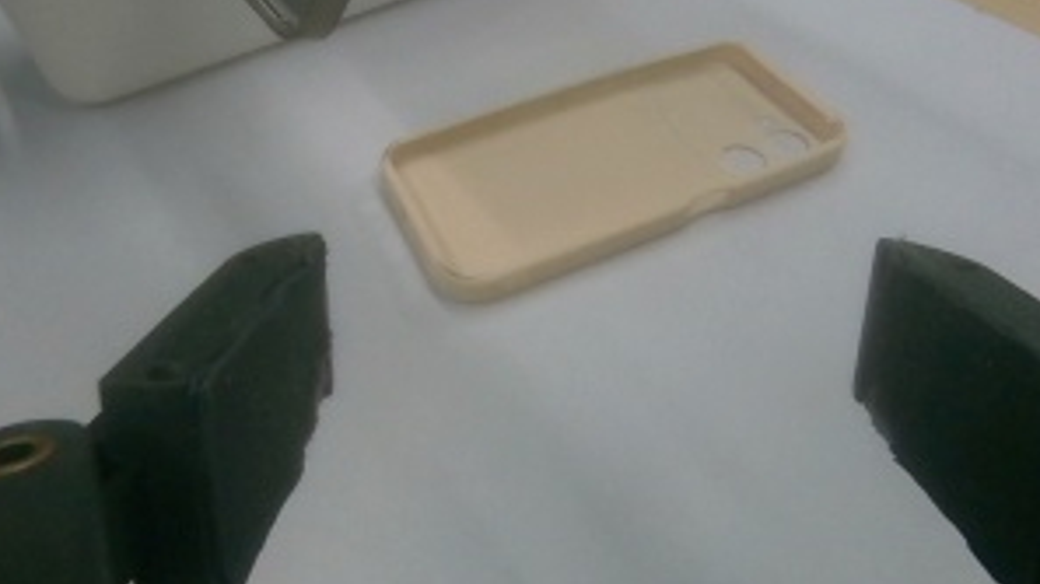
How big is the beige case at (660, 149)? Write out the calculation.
Actual size ~ 17.1 cm
Endpoints: (404, 235), (809, 100)
Size in the image = sqrt((809 - 404)**2 + (235 - 100)**2) = 427 px
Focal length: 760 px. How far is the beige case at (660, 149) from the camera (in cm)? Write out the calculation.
Distance from the camera = focal length * actual size / size in the image = 760 * 17.1 / 427 = 30.4 cm
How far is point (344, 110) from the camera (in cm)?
32.0
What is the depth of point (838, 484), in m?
0.204
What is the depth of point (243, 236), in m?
0.272
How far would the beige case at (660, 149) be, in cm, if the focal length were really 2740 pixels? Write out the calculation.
Distance from the camera = focal length * actual size / size in the image = 2740 * 17.1 / 427 = 109.7 cm
